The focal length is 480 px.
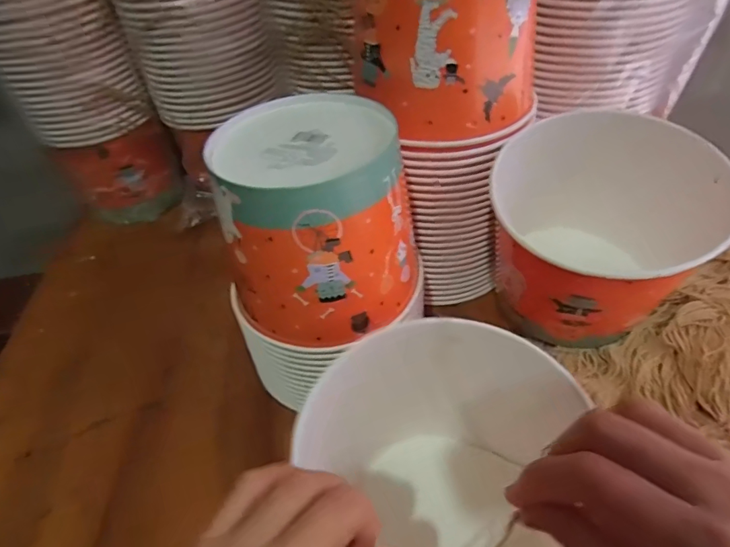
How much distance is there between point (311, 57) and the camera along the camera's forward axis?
53.5cm

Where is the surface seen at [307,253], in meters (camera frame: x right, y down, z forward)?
(-0.037, -0.013, 0.306)

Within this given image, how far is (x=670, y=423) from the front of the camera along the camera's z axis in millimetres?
199

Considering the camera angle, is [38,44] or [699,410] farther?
[38,44]

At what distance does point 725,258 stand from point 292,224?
42.7 cm

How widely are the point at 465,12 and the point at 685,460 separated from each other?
293 mm

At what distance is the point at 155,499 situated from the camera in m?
0.392

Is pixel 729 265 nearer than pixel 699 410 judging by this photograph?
No

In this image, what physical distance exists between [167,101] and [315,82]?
17.6 centimetres

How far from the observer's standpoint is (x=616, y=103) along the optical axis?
1.543ft

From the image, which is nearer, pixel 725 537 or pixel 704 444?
pixel 725 537

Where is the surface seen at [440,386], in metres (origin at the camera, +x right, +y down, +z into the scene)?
(0.054, 0.081, 0.346)

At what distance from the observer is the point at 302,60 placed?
54.1cm

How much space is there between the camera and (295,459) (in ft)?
0.850

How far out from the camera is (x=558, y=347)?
423 millimetres

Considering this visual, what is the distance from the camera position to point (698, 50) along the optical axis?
0.450m

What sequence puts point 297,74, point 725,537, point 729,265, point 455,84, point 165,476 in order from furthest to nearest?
point 297,74 → point 729,265 → point 165,476 → point 455,84 → point 725,537

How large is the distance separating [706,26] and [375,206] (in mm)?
368

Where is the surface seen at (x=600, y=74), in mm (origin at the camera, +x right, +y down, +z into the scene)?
(220, -186, 457)

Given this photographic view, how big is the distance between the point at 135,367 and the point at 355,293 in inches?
12.12

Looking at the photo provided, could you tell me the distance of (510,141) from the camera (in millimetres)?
387

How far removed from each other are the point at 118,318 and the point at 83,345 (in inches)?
1.92

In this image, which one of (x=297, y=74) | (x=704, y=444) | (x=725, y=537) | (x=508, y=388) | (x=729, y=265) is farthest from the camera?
(x=297, y=74)
